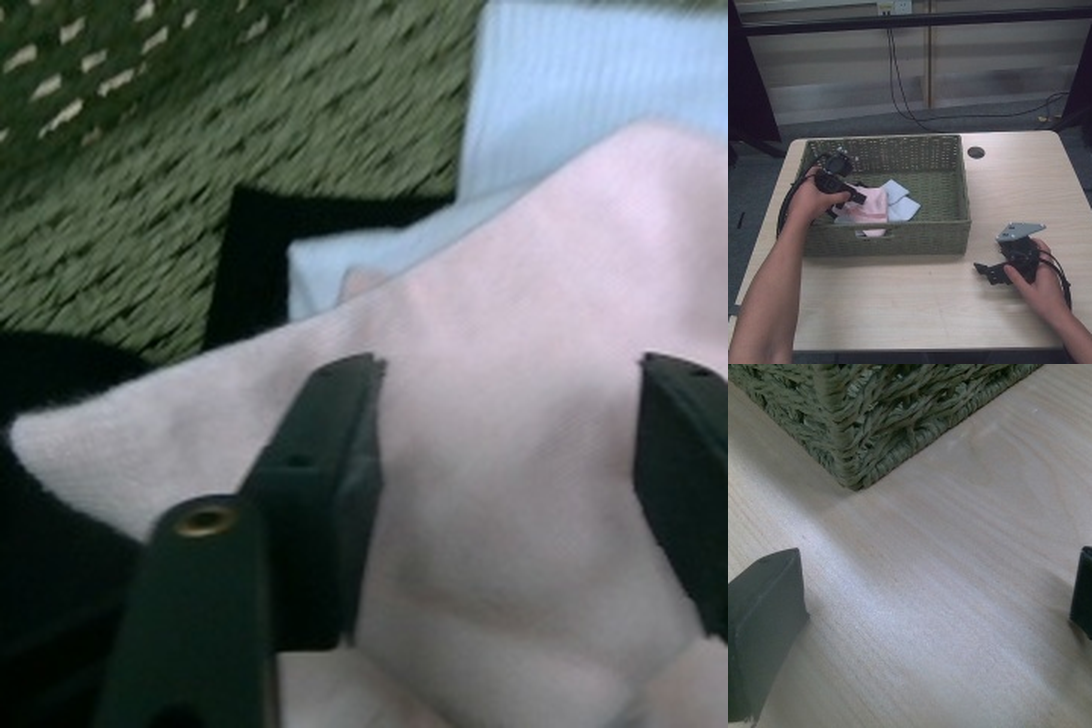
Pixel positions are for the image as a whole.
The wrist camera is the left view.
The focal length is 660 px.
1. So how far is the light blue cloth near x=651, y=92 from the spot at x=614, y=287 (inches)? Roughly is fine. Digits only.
3
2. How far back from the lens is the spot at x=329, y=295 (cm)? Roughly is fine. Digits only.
14
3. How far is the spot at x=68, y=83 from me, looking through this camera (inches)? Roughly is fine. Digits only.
7
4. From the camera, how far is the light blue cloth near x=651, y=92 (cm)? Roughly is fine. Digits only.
15
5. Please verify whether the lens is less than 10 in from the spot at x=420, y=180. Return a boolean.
true
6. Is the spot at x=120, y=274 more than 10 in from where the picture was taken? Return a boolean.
false
